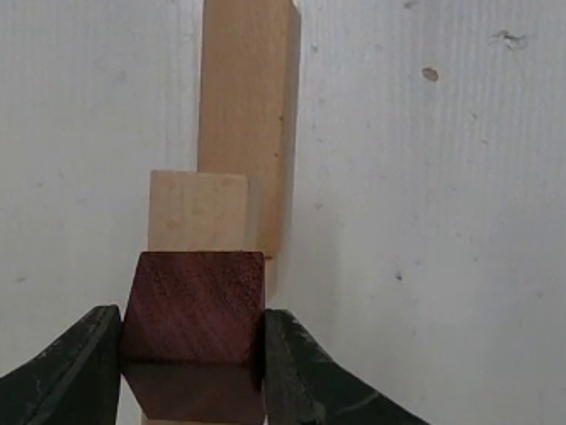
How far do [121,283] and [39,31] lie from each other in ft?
0.335

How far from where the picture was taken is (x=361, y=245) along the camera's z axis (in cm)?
24.1

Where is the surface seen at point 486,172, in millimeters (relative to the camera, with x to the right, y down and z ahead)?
(69, -13, 234)

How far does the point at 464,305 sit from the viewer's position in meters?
0.237

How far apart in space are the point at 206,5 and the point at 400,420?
0.180m

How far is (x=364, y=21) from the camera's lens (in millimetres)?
237

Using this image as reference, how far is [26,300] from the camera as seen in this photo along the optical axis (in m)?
0.259

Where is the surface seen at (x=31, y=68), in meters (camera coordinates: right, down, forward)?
(-0.098, -0.056, 0.253)

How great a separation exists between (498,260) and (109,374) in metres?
0.153

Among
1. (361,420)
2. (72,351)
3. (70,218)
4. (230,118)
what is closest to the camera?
(361,420)

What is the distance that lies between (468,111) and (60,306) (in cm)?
16.9

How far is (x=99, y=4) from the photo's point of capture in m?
0.248

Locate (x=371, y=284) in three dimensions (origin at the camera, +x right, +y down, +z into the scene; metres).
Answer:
(0.031, 0.026, 0.241)

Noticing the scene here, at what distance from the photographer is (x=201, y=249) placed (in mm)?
158

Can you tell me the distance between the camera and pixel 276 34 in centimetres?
22.7

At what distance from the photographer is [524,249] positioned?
23.4 centimetres

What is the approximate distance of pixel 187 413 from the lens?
0.501 feet

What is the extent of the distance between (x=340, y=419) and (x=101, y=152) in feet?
0.626

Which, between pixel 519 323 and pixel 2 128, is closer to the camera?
pixel 519 323

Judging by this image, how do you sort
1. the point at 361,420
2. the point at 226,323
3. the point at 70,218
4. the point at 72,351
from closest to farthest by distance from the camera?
the point at 361,420, the point at 72,351, the point at 226,323, the point at 70,218

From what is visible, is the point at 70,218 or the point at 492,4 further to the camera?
the point at 70,218

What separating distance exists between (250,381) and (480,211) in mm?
128

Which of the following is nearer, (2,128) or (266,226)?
(266,226)
